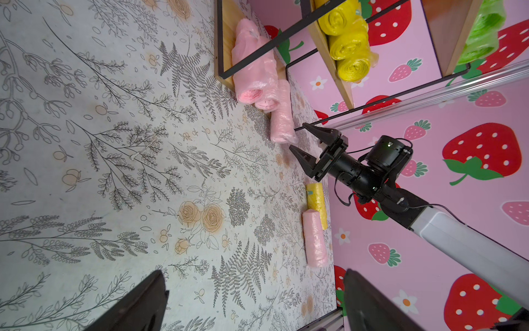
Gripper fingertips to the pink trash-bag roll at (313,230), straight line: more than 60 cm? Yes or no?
No.
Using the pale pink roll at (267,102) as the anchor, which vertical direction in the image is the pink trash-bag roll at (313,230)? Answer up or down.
Down.
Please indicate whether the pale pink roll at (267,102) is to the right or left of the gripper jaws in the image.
Right.
